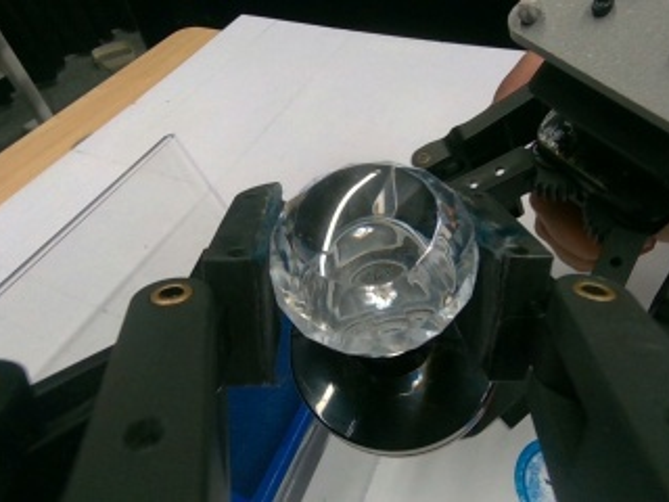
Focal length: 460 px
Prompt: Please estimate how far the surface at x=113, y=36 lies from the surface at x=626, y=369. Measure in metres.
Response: 2.320 metres

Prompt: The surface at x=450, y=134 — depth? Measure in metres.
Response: 0.175 metres

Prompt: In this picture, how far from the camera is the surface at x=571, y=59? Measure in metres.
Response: 0.105 metres

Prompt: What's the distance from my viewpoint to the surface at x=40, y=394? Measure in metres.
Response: 0.068 metres

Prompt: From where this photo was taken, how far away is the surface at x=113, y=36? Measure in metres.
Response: 1.941 metres

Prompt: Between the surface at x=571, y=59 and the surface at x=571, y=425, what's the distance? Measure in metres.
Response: 0.082 metres

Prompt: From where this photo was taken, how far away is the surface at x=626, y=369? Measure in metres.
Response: 0.060 metres

